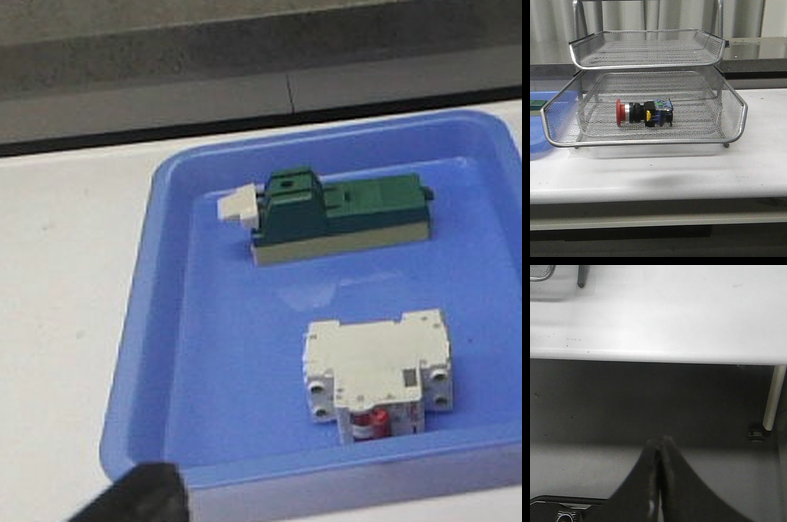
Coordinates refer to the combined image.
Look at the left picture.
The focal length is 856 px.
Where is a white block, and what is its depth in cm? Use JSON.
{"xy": [380, 377], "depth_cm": 42.8}
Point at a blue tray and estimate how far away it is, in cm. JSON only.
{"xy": [201, 440], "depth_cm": 45.3}
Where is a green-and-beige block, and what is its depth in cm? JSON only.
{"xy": [340, 216], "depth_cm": 54.6}
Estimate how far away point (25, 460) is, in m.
0.46
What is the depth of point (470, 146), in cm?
62.5
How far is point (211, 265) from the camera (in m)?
0.57
